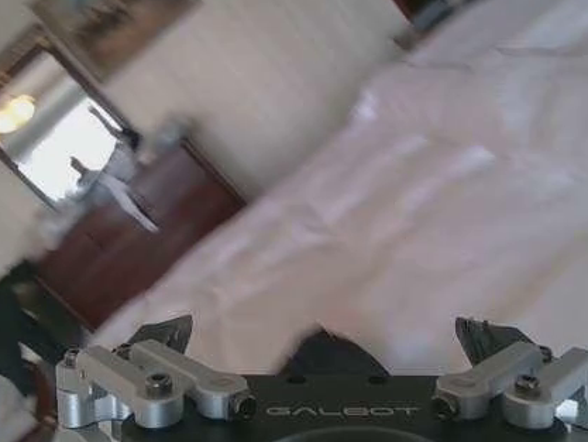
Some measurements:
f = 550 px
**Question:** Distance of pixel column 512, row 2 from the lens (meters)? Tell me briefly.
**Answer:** Approximately 1.25 m.

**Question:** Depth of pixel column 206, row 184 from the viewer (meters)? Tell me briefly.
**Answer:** Depth: 3.12 m.

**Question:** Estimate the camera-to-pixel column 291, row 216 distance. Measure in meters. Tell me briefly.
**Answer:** Looks like 1.34 m.

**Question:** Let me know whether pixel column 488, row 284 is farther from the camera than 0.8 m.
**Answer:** Nope

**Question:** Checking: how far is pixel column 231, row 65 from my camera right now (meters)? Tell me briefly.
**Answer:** Close to 3.47 m.

